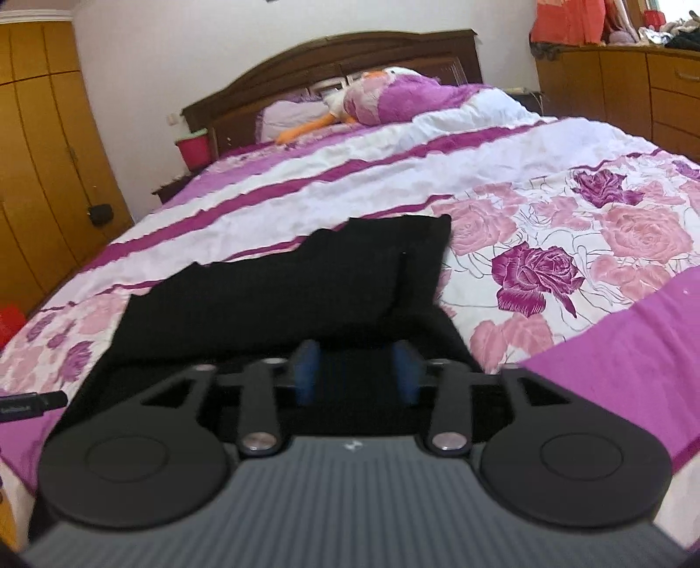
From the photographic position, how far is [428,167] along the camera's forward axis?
1.669 ft

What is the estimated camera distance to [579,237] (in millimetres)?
276

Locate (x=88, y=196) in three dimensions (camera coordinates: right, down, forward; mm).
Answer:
(-2091, -564, 1888)

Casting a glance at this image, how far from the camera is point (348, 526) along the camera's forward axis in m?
0.04

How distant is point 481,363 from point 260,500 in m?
0.19

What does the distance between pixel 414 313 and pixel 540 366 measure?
99 millimetres

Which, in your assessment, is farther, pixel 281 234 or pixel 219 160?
pixel 219 160

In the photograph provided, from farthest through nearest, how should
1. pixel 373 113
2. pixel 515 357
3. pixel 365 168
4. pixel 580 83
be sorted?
pixel 580 83 > pixel 373 113 > pixel 365 168 > pixel 515 357

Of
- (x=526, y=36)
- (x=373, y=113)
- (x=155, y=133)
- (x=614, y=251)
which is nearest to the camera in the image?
(x=614, y=251)

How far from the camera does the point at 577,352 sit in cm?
17.6

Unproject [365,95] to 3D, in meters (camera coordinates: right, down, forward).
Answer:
(0.046, -0.647, 1.099)

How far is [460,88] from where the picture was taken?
914 millimetres

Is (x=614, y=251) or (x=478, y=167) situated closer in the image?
(x=614, y=251)

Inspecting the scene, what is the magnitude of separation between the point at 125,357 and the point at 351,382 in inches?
10.45

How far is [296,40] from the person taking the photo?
1779 millimetres

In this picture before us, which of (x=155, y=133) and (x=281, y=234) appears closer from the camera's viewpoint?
(x=281, y=234)

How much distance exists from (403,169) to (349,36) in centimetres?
181.5

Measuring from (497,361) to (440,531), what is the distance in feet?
0.59

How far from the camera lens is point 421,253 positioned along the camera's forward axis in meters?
0.30

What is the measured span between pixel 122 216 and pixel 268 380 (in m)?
3.00

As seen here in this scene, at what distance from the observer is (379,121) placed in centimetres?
110.5

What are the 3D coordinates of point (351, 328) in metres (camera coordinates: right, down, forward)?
(-0.002, 0.045, 0.244)

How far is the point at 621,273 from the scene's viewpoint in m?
0.22
